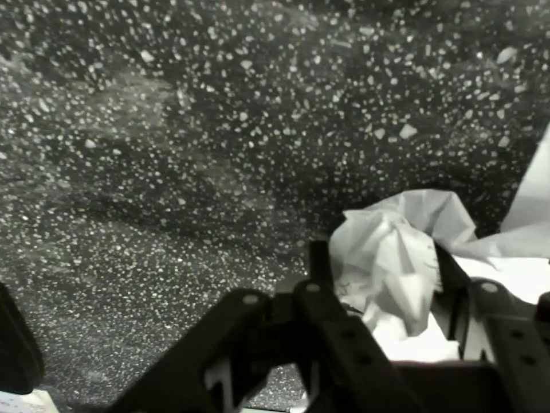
From this vantage point, how far off is the speckled dark bench at column 160, row 143? (in millimeters) No need to be exact. Say it as you would aloud. one hundred seventy millimetres
What's farther from the viewpoint: the point at column 299, row 247 or the crumpled white paper at column 401, row 246? the point at column 299, row 247
The point at column 79, row 209 is how far from the camera? (in millimeters) No need to be exact. Say it as you would aloud. two hundred eight millimetres
What's the front-to-back distance from the point at column 408, row 227 to the point at column 29, row 186, relative to the camera? (in millimeters) No need to be exact. Say it as you would aloud. sixty millimetres
how far behind the point at column 509, row 59, depth-wise, is the point at column 42, row 350? (in millimeters) No need to be exact. Say it as you would aloud. two hundred seven millimetres
distance from the speckled dark bench at column 160, row 143 to the point at column 299, row 247? (in millimeters) No need to be exact. Say it as you would aloud. seventy-seven millimetres
how far is it the point at column 29, row 186 to the crumpled white paper at column 401, row 246
(in millimeters) No need to be exact. Say it as you would aloud. one hundred seventy-one millimetres
